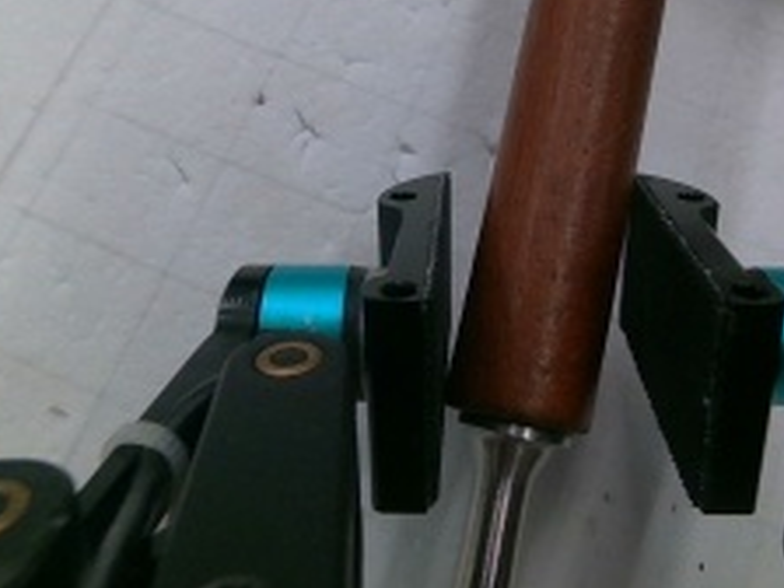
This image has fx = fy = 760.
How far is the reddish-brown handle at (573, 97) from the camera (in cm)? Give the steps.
Real size ≈ 1.5 cm
Endpoints: (515, 86), (642, 112)
Apparent size = √((642 - 515)² + (112 - 86)²) = 130 px
Distance = focal length × real size / apparent size = 760 × 1.5 / 130 = 8.8 cm
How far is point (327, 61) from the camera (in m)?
0.126
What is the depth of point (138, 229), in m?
0.116
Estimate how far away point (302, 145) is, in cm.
12.2
